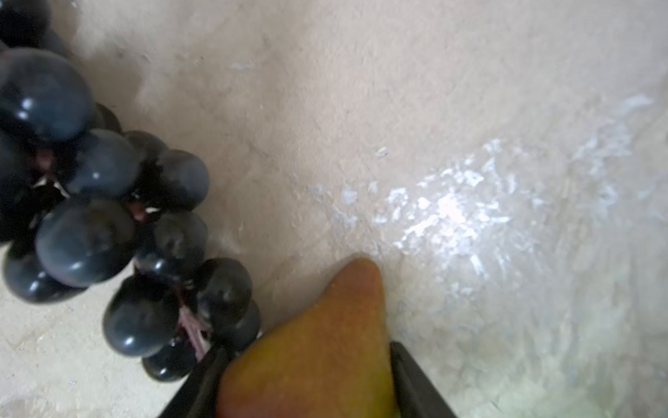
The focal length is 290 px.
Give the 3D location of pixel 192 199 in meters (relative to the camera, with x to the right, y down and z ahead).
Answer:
(-0.041, -0.003, 0.081)

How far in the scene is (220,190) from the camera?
0.100 m

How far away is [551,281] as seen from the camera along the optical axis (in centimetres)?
10.1

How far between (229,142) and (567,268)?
11.4 centimetres

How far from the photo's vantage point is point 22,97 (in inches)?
2.13

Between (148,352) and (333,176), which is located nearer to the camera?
(148,352)

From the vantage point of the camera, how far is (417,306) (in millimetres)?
104

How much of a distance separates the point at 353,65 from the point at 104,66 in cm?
8.7

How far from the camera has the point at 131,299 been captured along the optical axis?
0.072m

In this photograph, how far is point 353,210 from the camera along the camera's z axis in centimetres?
9.9

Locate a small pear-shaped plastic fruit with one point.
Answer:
[316,323]

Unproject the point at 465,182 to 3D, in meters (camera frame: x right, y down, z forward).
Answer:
(0.040, -0.008, 0.096)

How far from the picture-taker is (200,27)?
0.297ft

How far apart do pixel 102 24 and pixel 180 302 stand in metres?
0.093

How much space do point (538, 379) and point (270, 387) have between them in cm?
9.1

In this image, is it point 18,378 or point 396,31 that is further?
point 18,378

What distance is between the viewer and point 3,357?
11.9 centimetres
